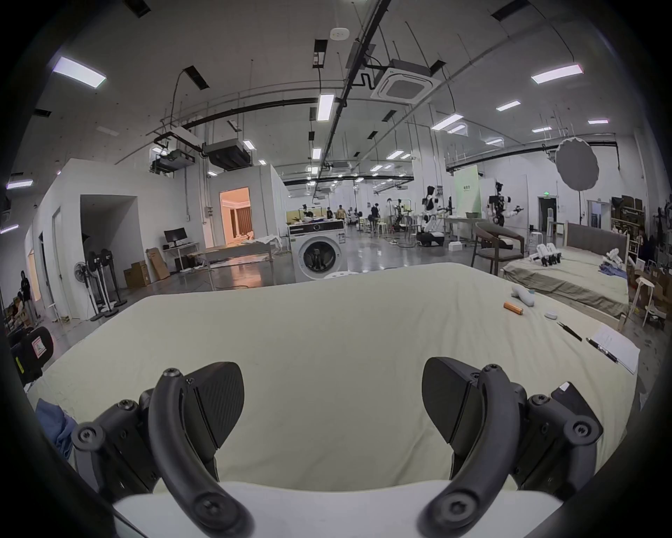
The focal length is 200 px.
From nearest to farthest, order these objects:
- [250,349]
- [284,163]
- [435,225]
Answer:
[250,349] < [435,225] < [284,163]

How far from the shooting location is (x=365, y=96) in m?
5.18

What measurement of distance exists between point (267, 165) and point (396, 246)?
17.043 ft

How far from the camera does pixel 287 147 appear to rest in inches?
314.75

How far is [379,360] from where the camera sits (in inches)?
15.64

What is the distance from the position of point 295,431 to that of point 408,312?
46.7 cm

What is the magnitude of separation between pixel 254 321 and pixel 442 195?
7.81 metres

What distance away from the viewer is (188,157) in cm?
443.3

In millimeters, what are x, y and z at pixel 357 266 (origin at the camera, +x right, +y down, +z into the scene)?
(389, -65, 3630)

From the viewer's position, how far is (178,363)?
0.39 m

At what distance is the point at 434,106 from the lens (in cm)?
551.3

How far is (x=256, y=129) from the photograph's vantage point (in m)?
6.71

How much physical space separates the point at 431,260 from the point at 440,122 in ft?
13.43

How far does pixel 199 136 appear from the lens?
14.327 feet

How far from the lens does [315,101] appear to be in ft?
11.52

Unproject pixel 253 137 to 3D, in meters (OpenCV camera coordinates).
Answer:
(-3.761, -5.990, 7.214)

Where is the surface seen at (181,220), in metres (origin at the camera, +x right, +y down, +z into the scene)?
(-5.174, -1.638, 5.212)

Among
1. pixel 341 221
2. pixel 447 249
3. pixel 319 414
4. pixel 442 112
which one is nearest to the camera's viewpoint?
pixel 319 414

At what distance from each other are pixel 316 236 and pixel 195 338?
168.5cm

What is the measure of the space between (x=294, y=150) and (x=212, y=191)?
14.117 feet

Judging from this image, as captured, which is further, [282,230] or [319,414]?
[282,230]

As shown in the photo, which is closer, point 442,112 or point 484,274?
point 484,274

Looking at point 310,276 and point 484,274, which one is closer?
point 484,274
